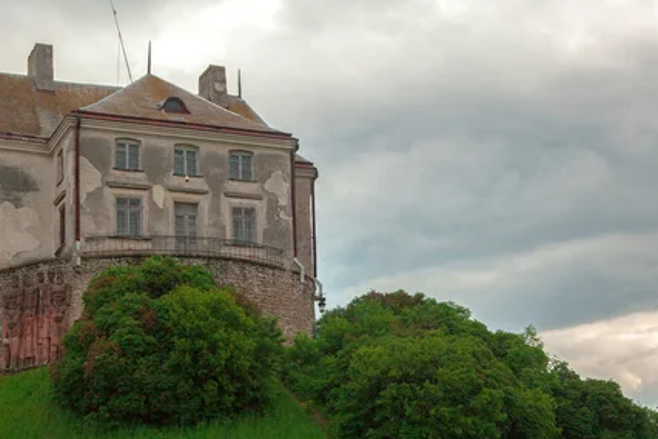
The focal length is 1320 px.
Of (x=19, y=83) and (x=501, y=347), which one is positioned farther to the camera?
(x=19, y=83)

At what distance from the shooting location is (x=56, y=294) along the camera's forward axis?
155 ft

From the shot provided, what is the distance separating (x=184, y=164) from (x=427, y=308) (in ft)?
38.0

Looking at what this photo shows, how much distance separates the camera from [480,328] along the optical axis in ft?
147

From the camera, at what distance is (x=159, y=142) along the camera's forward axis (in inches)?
2007

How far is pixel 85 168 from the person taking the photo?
1947 inches

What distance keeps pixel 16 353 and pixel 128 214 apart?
6757 mm

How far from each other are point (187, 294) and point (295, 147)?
1343 cm

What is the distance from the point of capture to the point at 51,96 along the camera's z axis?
55595mm

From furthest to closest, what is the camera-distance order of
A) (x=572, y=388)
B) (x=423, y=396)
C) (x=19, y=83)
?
(x=19, y=83)
(x=572, y=388)
(x=423, y=396)

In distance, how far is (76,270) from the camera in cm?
4742

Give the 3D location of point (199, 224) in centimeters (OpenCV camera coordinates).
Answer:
(-499, 18, 5079)

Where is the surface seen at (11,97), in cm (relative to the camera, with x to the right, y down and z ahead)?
(-1311, -503, 5437)

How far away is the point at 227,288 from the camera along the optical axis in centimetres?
4509

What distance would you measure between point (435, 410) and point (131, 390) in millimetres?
8970

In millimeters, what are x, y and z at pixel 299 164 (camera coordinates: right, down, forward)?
(-1263, -2389, 56945)

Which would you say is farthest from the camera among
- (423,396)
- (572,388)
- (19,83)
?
(19,83)

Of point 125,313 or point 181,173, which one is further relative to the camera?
point 181,173

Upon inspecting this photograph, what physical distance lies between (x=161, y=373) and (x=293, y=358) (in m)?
6.60

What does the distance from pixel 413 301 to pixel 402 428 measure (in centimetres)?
1245

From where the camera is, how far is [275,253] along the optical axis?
5092cm

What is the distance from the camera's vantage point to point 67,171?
164 ft

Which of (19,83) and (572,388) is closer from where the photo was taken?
(572,388)
